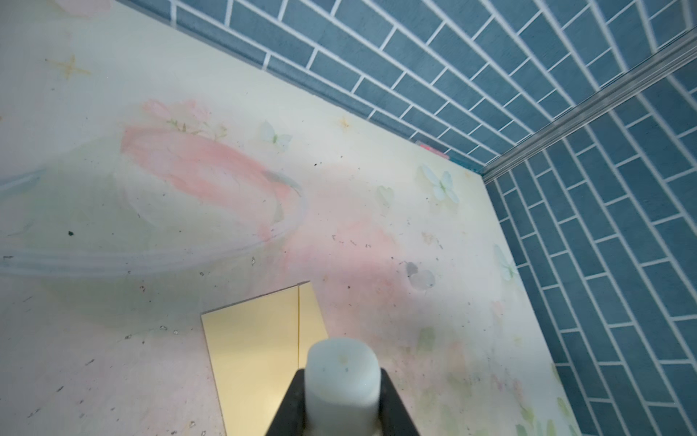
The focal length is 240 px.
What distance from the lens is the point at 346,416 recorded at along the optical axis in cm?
6.7

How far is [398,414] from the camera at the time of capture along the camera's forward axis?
0.069 m

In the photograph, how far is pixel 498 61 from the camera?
43.5cm

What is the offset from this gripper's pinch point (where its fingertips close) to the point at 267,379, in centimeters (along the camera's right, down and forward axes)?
(-6.4, 6.7, 12.5)

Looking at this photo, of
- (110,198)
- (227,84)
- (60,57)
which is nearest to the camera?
(110,198)

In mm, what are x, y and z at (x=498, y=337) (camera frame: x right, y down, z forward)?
(285, 165, 435)

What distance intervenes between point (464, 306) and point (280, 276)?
1.058 ft

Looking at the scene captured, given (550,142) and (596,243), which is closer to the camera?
(596,243)

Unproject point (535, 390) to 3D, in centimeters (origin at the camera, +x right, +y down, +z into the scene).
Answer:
(35.3, 25.4, 43.7)

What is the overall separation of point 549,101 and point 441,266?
1.421ft

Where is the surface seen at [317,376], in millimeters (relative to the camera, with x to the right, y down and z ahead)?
(-6, 37, 70)

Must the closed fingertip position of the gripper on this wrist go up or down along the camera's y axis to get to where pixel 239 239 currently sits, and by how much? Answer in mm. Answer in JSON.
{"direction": "up", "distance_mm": 50}

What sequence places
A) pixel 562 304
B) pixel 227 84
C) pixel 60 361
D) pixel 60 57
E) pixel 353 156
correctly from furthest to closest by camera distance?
pixel 562 304 > pixel 353 156 > pixel 227 84 > pixel 60 57 > pixel 60 361

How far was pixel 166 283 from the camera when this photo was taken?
0.207m

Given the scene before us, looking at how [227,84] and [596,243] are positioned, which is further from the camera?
[596,243]

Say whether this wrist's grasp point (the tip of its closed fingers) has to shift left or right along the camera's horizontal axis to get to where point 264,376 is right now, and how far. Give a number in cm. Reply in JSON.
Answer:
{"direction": "left", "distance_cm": 6.6}

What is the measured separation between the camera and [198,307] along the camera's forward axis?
0.699ft

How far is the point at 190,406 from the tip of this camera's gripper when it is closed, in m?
0.161

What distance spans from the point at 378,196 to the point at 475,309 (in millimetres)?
253

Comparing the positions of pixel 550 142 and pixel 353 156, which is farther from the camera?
pixel 550 142

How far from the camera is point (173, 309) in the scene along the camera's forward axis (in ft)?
0.667

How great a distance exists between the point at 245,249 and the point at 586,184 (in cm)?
72.0

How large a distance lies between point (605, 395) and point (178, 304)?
2.500 ft

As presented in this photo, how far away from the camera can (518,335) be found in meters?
0.474

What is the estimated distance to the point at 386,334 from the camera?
0.308 m

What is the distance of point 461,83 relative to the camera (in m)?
0.464

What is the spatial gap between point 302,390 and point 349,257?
245 millimetres
